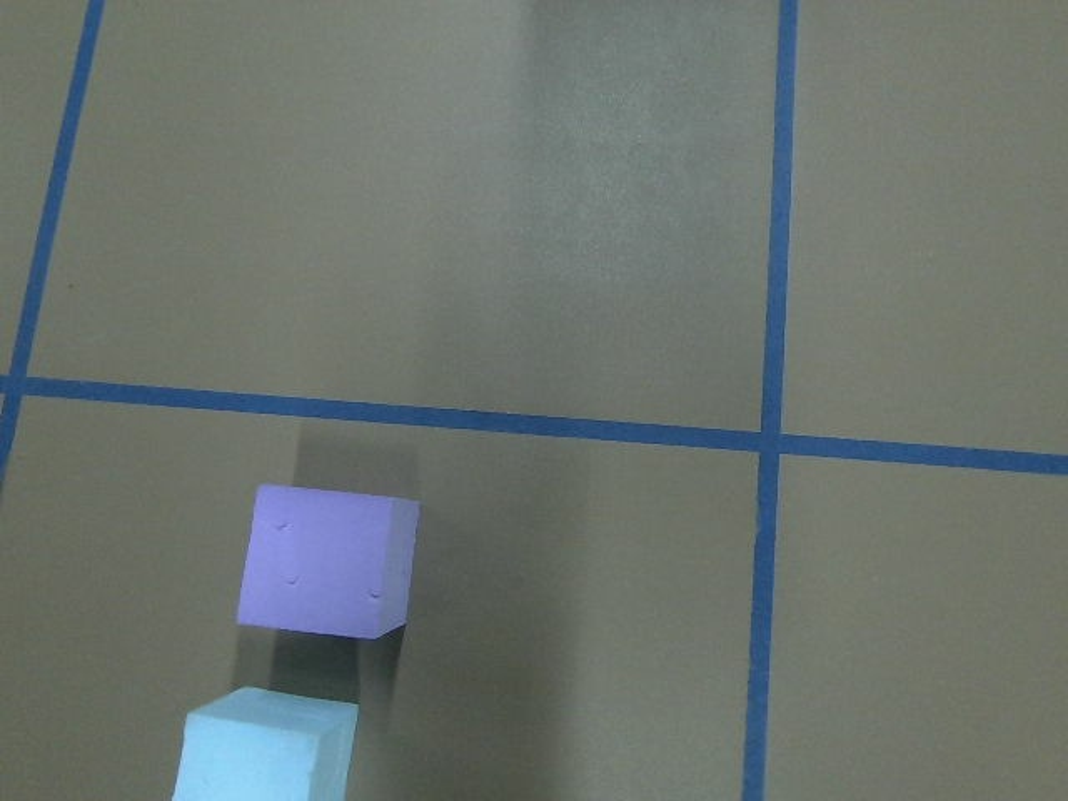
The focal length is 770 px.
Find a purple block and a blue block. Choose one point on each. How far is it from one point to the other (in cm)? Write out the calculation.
Purple block: pixel (327, 566), depth ≈ 33.0 cm
Blue block: pixel (257, 743), depth ≈ 31.7 cm
Offset in the image plane ≈ 7.5 cm
Depth offset = 33.0 - 31.7 = 1.3 cm
Straight-line distance = √(offset in the image plane² + depth offset²) = √(7.5² + 1.3²) = 7.6 cm
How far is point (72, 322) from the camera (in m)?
0.419
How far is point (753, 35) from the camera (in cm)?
42.4
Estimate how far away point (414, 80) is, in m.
0.431
